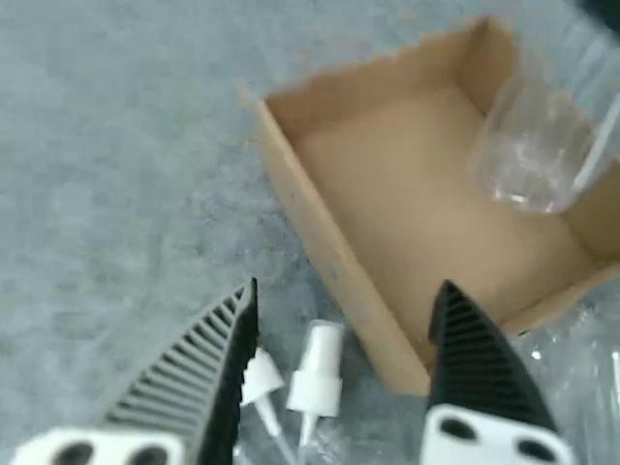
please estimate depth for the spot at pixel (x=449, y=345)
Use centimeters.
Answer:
10.1
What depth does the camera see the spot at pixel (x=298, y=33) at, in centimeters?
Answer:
38.3
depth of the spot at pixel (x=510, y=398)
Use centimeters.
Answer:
8.5
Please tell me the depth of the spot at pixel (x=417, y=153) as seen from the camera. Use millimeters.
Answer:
327
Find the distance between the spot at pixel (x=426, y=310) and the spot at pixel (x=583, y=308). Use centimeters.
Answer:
9.6
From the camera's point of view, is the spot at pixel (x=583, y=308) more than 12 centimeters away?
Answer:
yes
